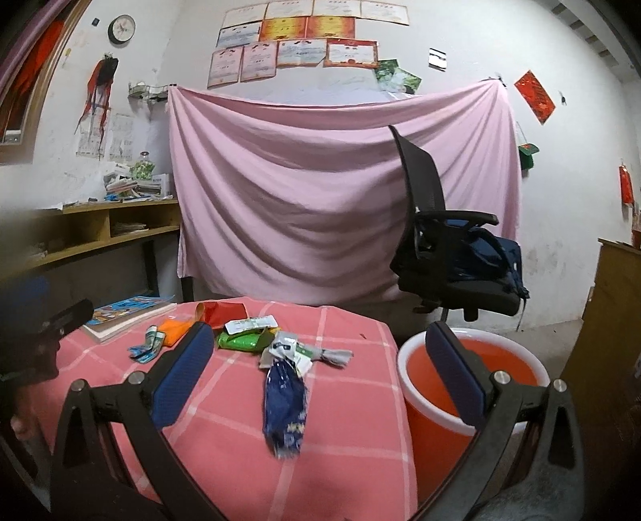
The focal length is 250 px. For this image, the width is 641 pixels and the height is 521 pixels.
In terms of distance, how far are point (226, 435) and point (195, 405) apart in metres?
0.049

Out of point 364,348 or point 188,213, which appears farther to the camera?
point 188,213

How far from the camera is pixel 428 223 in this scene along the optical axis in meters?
0.648

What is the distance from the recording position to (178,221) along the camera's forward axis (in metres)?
1.113

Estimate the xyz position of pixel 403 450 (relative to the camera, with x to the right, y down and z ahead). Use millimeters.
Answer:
(83, 185, 167)

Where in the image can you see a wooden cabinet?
[617, 301]

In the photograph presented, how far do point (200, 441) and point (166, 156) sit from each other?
1.426m

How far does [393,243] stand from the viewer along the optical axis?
1.090m

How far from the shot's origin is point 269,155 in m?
1.072

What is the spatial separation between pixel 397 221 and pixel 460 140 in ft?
1.817

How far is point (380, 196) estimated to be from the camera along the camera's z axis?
3.453 feet

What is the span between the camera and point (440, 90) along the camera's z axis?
0.955 metres

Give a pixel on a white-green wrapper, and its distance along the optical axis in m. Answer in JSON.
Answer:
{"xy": [293, 349], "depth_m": 0.271}

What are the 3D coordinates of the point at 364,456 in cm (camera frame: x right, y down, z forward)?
(4.4, 17.7, 16.0)

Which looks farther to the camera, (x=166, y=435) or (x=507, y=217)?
(x=507, y=217)

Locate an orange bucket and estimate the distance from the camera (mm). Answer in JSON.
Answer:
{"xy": [432, 385], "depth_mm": 398}

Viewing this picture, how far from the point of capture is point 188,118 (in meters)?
1.015

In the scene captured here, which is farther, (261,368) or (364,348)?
(364,348)

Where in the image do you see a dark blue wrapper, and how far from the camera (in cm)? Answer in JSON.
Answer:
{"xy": [285, 405], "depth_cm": 20.3}

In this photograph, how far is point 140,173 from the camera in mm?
966

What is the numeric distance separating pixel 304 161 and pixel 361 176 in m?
0.269

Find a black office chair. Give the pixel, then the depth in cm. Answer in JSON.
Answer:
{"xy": [445, 249], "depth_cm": 58.1}
